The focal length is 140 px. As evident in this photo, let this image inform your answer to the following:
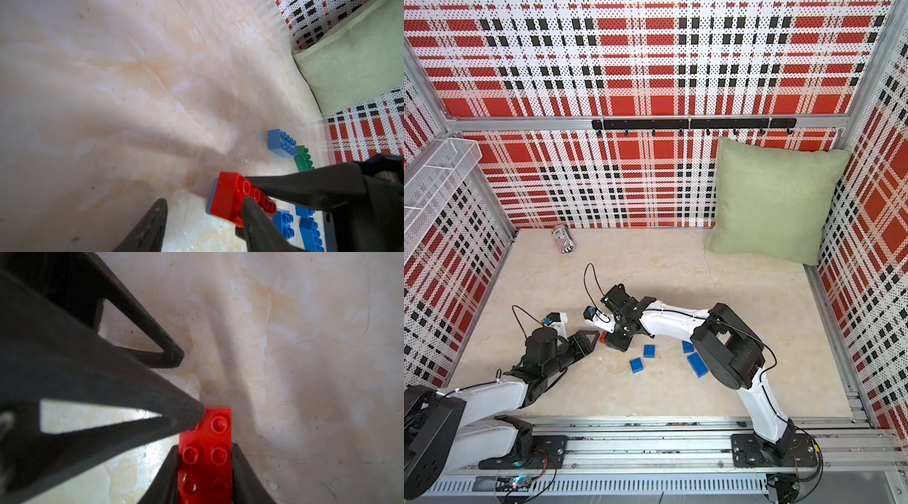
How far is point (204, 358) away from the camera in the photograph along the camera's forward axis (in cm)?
12.1

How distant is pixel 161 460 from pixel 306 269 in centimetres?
19.6

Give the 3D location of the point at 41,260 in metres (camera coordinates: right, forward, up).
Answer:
(-0.070, 0.061, 0.046)

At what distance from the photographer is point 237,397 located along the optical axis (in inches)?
4.63

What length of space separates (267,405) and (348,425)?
6.4 cm

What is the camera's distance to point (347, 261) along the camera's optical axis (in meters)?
0.121

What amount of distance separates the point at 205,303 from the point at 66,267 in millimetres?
90

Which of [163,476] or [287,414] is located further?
[287,414]

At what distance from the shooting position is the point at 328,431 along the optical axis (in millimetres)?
112

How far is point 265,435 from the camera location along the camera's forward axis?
114 millimetres

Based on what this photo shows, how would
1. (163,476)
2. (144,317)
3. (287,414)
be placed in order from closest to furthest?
(163,476) → (144,317) → (287,414)

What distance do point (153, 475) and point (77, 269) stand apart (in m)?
0.136

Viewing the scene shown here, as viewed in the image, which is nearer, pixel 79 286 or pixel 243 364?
pixel 79 286

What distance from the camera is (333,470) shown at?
0.360 ft

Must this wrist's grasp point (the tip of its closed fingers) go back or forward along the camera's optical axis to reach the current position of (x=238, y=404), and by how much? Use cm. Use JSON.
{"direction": "forward", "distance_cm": 2.2}

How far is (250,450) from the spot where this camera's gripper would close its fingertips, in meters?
0.042

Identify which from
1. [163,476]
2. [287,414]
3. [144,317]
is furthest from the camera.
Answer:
[287,414]

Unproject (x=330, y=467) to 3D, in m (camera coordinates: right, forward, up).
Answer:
(0.099, 0.110, -0.066)

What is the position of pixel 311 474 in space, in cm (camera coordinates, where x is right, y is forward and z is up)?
(8.4, 11.0, -7.2)

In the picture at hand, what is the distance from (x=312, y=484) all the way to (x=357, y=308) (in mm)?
139

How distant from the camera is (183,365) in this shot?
0.400 ft

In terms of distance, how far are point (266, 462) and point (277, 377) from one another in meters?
0.065

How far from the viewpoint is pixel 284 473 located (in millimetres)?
111

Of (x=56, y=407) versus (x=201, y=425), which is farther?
(x=56, y=407)

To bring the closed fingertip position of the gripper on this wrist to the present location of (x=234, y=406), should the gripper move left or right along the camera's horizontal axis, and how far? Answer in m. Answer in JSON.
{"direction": "right", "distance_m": 0.025}

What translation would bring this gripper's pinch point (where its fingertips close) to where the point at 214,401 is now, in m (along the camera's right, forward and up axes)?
(0.009, 0.023, 0.031)

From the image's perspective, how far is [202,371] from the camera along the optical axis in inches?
4.75
